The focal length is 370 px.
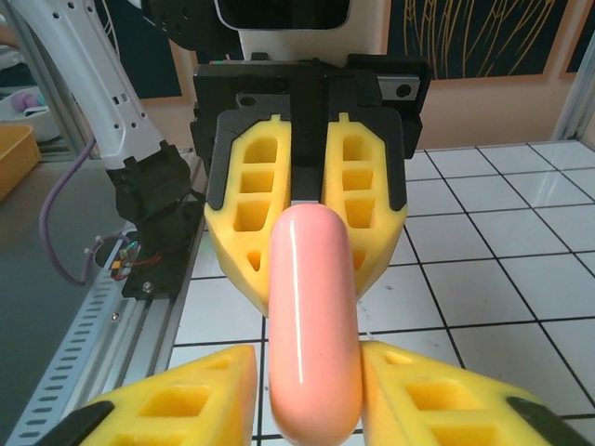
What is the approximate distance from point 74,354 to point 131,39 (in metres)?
0.534

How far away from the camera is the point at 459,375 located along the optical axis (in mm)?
70

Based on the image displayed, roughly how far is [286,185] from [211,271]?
0.388 meters

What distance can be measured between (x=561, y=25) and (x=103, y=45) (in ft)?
2.459

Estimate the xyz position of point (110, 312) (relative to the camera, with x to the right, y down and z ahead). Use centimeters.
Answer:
(-22.4, 10.3, 43.8)

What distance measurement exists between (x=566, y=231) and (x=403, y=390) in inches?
22.28

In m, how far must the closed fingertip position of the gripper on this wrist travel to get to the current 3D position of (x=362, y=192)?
0.057

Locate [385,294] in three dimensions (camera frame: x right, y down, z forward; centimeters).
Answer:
(10.5, 8.0, 43.9)

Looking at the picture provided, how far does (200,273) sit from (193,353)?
0.120 meters

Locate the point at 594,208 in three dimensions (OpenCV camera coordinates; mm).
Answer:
(444, -27, 543)

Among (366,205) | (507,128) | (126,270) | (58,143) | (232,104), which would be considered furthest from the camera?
(58,143)

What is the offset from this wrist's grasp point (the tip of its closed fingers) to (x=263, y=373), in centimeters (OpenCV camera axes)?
(-3.6, 11.3, 27.7)

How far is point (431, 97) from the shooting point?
2.367 ft

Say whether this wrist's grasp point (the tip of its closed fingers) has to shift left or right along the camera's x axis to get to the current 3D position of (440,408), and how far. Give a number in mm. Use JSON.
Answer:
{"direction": "right", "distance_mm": 26}

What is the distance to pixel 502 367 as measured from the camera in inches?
14.07

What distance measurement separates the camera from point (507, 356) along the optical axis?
36.7 cm

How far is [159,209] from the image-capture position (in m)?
0.444

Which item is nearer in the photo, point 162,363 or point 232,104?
point 232,104

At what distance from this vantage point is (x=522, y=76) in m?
0.705

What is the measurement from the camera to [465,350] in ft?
1.227

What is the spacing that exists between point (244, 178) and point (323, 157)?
0.052 m

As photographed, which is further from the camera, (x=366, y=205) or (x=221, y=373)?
(x=366, y=205)

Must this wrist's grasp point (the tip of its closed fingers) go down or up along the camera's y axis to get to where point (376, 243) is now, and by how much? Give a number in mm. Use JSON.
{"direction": "up", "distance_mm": 29}

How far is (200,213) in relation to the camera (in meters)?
0.551

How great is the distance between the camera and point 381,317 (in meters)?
0.413

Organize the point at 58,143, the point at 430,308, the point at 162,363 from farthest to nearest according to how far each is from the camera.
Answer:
the point at 58,143 > the point at 430,308 > the point at 162,363

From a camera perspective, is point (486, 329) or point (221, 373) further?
point (486, 329)
